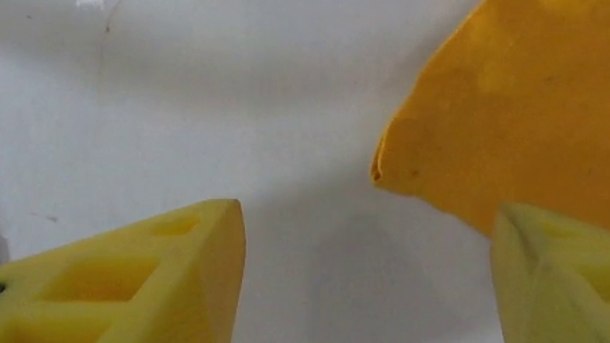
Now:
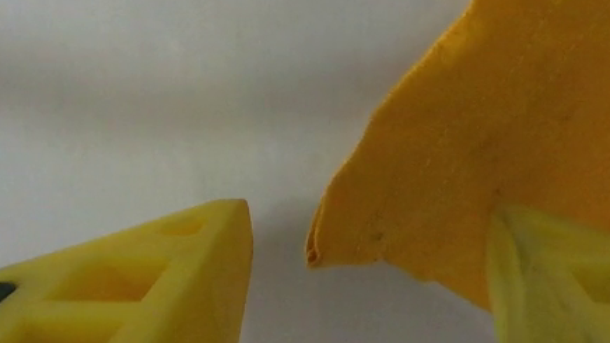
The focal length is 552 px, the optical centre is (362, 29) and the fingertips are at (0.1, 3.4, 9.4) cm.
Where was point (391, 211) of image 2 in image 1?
[427, 153]
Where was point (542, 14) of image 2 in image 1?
[534, 4]
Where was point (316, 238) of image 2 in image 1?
[380, 163]
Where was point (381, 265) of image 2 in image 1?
[413, 199]
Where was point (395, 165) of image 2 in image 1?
[432, 115]
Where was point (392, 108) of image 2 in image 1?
[432, 71]
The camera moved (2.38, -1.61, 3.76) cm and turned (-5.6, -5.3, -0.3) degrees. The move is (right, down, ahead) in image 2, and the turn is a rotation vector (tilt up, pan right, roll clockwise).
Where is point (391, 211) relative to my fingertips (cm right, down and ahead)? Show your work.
Match in image 1: (427, 153)
Lens distortion: small
With the camera's turn undone = (427, 153) rotated by (5.6, 5.3, 0.3) degrees = (477, 99)
Disparity in y = 99 − 211 = -112 px
Pixels from centre = 99 − 29 = 70 px
Depth = (focal length × move down − pixels from centre × move ahead) ÷ disparity = (552 × (-1.61) − 70 × 3.76) ÷ (-112) = (-888.72 − 263.2) ÷ (-112) = -1151.92 ÷ (-112) = 10.3 cm
Right of the camera = (x − centre x) × depth ÷ focal length = (391 − 362) × 10.3 ÷ 552 = 0.5 cm
Down from the camera = (y − centre y) × depth ÷ focal length = (211 − 29) × 10.3 ÷ 552 = 3.4 cm
From the fingertips = (right, down, depth) − fingertips = (0.5, 3.4, 10.3) − (0.1, 3.4, 9.4) = (0.4, 0.0, 0.9) cm
Between the fingers? maybe
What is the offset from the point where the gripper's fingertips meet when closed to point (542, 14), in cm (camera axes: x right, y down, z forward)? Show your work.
Match in image 1: (534, 4)
Lens distortion: small
With the camera's turn undone = (534, 4) rotated by (5.6, 5.3, 0.3) degrees = (594, -51)
Disparity in y = -51 − 14 = -65 px
Pixels from centre = -51 − 29 = -80 px
Depth = (focal length × move down − pixels from centre × move ahead) ÷ disparity = (552 × (-1.61) − (-80) × 3.76) ÷ (-65) = (-888.72 − (-300.8)) ÷ (-65) = -587.92 ÷ (-65) = 9.0 cm
Right of the camera = (x − centre x) × depth ÷ focal length = (542 − 362) × 9.0 ÷ 552 = 2.9 cm
Down from the camera = (y − centre y) × depth ÷ focal length = (14 − 29) × 9.0 ÷ 552 = -0.2 cm
From the fingertips = (right, down, depth) − fingertips = (2.9, -0.2, 9.0) − (0.1, 3.4, 9.4) = (2.8, -3.6, -0.4) cm
Between the fingers? no
